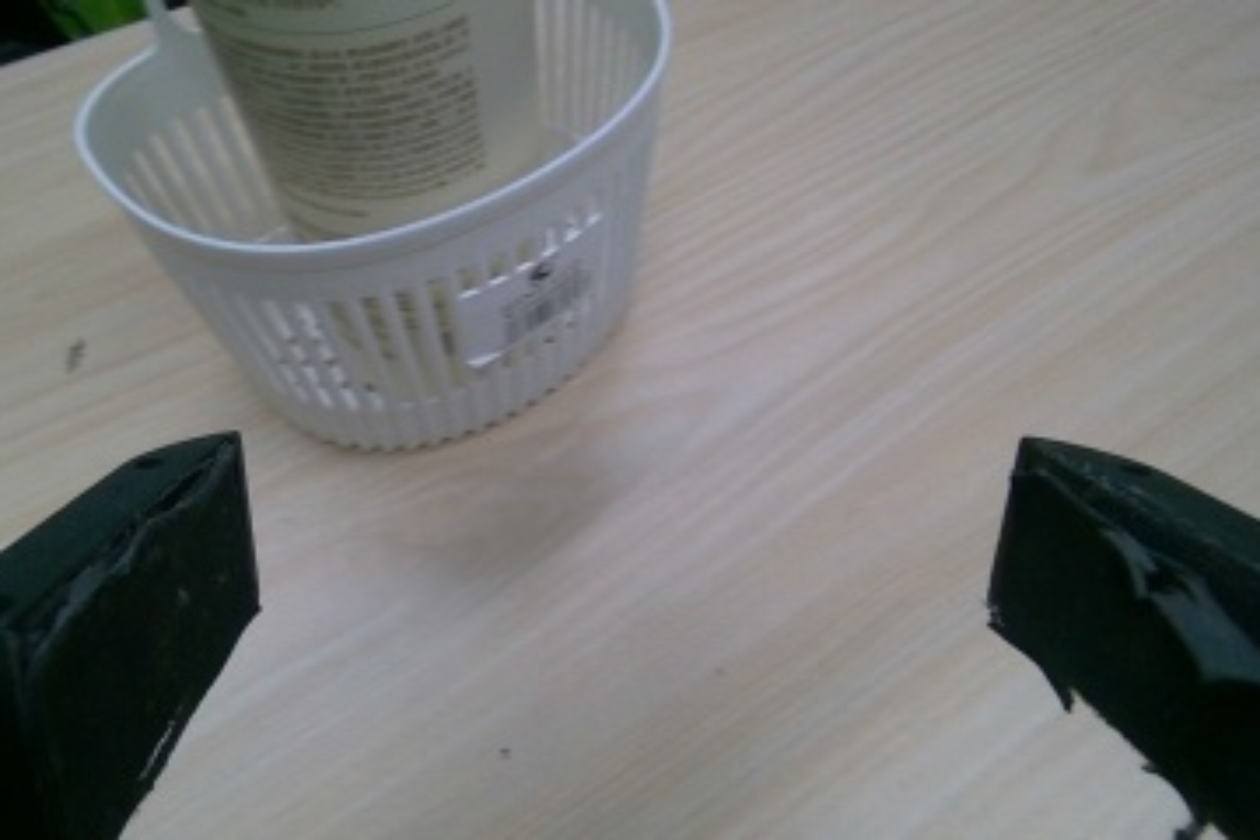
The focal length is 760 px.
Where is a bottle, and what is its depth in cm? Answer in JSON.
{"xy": [379, 85], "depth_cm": 16.7}
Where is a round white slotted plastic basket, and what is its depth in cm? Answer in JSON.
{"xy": [400, 330], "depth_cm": 19.6}
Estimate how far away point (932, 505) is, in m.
0.235
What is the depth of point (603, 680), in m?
0.210
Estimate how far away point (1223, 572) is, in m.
0.063
